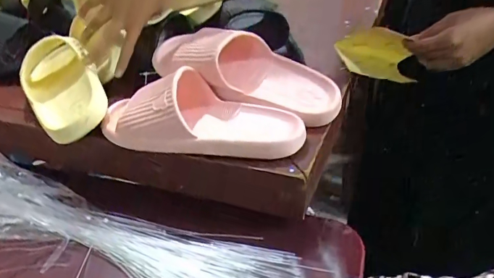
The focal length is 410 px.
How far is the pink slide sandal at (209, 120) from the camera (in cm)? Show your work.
Edges: (104, 117), (306, 130)
Real size ≈ 24.7 cm
Apparent size = √((306 - 104)² + (130 - 117)²) = 202 px
Depth = focal length · real size / apparent size = 410 · 24.7 / 202 = 50.1 cm
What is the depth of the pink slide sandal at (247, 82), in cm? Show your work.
Edges: (162, 43), (340, 111)
Real size ≈ 25.0 cm
Apparent size = √((340 - 162)² + (111 - 43)²) = 191 px
Depth = focal length · real size / apparent size = 410 · 25.0 / 191 = 53.7 cm
